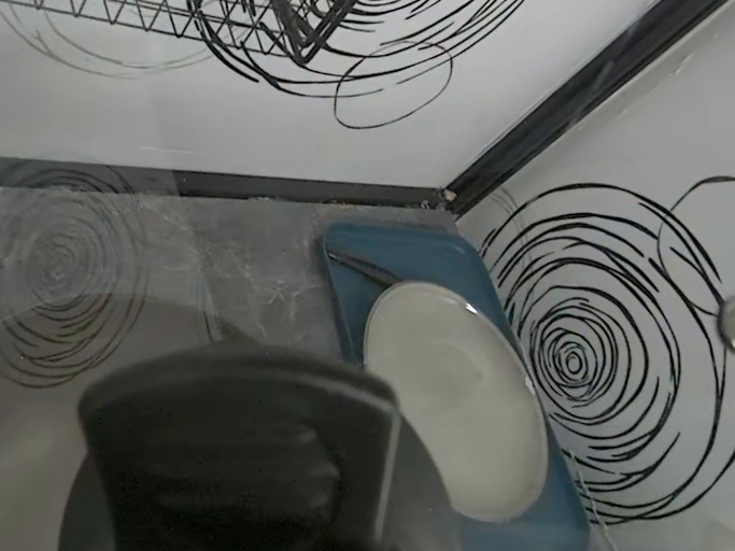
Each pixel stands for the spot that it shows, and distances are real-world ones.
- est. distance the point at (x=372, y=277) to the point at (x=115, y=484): 63 cm
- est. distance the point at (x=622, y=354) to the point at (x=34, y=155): 59 cm
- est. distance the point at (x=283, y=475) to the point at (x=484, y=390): 66 cm
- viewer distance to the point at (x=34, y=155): 57 cm
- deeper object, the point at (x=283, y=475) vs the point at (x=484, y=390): The point at (x=484, y=390)
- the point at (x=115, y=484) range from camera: 8 cm
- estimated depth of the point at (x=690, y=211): 73 cm
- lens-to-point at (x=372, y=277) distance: 71 cm
